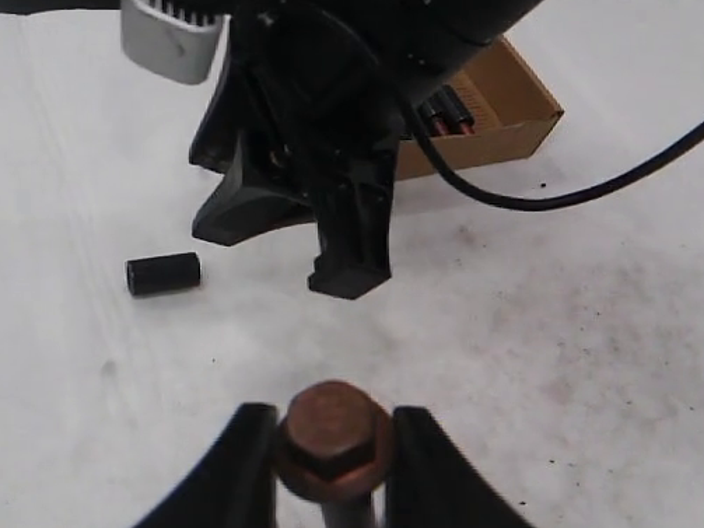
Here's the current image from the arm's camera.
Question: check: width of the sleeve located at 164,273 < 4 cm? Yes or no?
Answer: yes

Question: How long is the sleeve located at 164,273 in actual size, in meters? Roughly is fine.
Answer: roughly 0.04 m

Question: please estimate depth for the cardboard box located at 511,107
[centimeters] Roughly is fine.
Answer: roughly 49 cm

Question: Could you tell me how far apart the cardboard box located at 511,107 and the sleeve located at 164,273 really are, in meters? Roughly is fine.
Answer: roughly 0.29 m

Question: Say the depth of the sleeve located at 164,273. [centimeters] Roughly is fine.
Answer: roughly 34 cm

